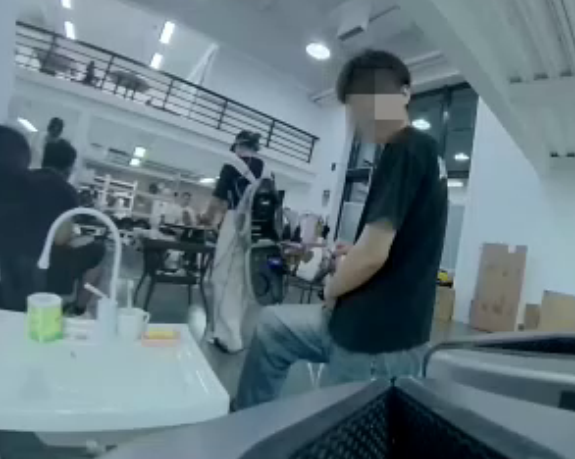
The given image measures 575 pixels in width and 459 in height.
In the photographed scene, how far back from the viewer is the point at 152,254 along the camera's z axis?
249.1cm

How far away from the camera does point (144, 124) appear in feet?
19.442

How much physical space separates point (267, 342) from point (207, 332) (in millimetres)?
1507

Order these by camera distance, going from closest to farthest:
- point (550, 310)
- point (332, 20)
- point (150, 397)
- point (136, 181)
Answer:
point (150, 397), point (550, 310), point (332, 20), point (136, 181)

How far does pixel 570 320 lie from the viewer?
97.80 inches

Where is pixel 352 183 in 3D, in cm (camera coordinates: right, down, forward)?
(139.7, -103.6, 644.2)

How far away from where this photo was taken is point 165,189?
21.048 ft

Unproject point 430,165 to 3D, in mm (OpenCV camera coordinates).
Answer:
(364, -172, 698)

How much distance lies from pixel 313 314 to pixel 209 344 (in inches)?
56.56

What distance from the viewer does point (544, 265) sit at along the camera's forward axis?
2.886 m

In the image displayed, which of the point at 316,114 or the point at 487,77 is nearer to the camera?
the point at 487,77

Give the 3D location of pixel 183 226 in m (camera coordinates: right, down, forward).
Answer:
(-1.487, -0.043, 4.387)

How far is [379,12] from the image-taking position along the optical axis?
4.564 meters

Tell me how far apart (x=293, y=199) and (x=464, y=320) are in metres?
5.472

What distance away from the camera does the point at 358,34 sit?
15.742 feet

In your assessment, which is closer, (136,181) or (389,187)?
(389,187)

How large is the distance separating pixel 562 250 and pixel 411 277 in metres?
3.734

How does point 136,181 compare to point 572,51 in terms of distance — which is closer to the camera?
point 572,51

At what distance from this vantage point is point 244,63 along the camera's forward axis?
679.8 cm

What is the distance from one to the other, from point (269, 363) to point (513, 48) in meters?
2.622

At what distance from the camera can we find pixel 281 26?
5.785m

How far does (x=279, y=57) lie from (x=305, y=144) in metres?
2.217

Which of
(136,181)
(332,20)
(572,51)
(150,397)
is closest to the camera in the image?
(150,397)
